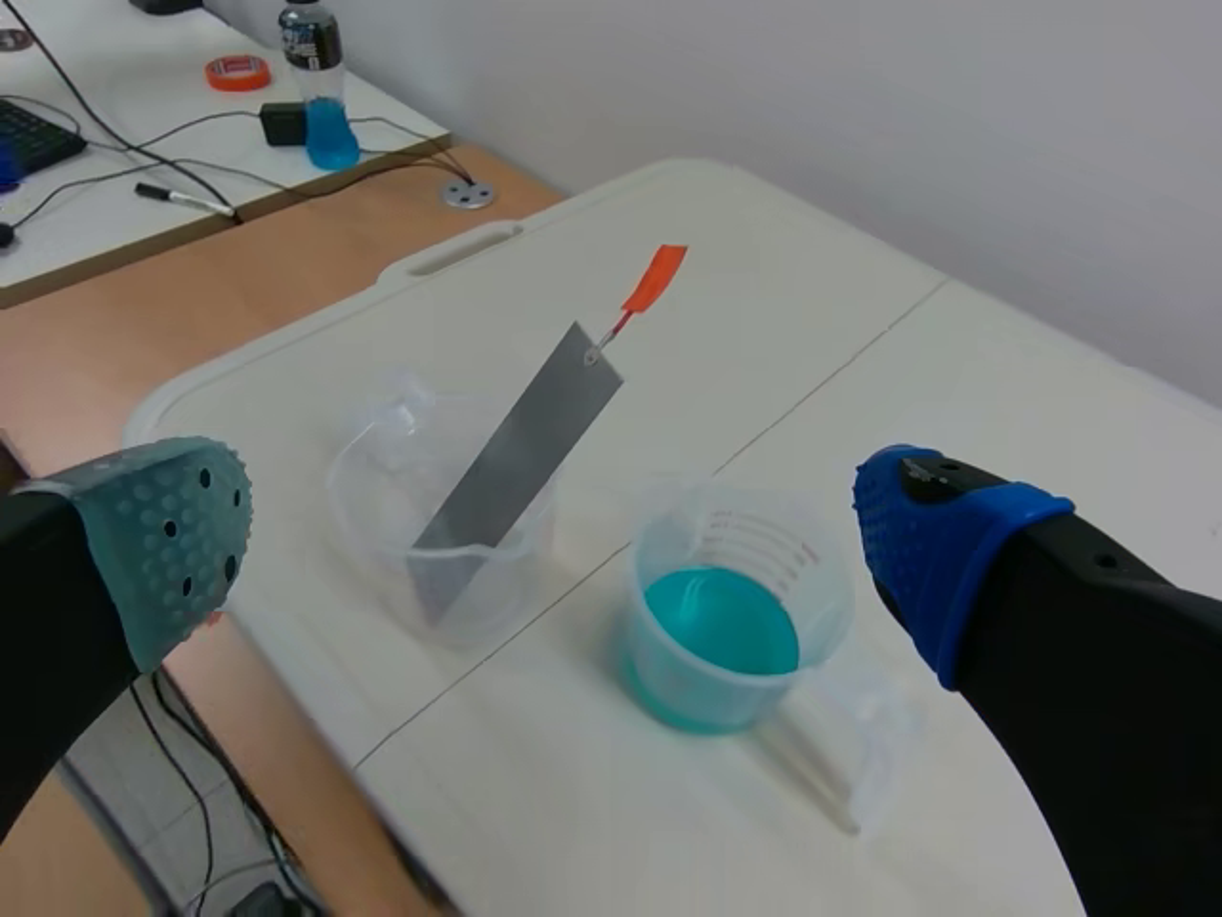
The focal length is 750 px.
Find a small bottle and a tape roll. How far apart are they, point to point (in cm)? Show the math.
Small bottle: pixel (329, 117), depth ≈ 98.2 cm
Tape roll: pixel (239, 71), depth ≈ 115.7 cm
Gap across the image ≈ 26.2 cm
Depth gap = 115.7 - 98.2 = 17.5 cm
Straight-line distance = sqrt(gap across the image^2 + depth gap^2) = sqrt(26.2^2 + 17.5^2) = 31.5 cm
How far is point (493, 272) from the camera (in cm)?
54.7
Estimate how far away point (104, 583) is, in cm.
8.7
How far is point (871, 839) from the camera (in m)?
0.316
